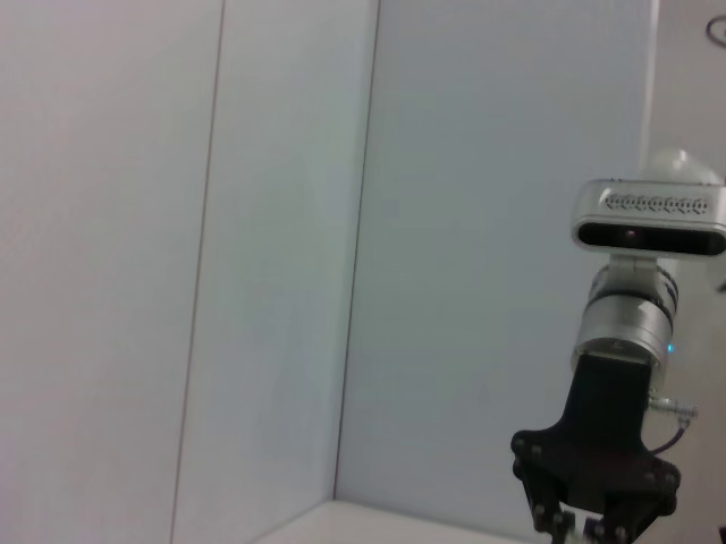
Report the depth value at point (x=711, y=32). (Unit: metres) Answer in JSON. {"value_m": 1.949}
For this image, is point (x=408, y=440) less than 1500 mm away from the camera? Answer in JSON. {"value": true}
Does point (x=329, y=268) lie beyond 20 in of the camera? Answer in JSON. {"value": true}
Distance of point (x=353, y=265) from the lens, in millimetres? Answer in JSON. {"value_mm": 1043}
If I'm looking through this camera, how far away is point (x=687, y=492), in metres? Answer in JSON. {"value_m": 1.751}
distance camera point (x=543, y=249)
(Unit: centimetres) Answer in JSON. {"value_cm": 94.8}
